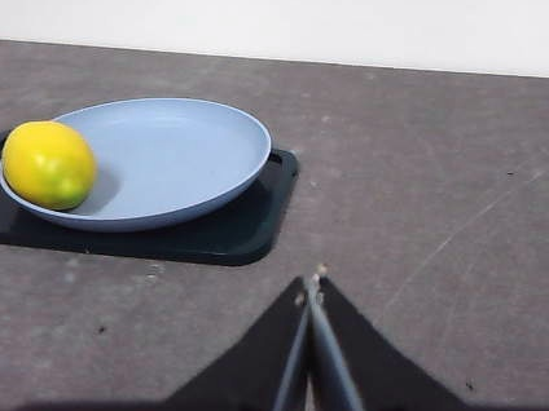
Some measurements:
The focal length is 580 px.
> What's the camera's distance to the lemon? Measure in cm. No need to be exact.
39cm
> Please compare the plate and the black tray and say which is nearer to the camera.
the black tray
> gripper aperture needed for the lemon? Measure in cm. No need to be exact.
6cm
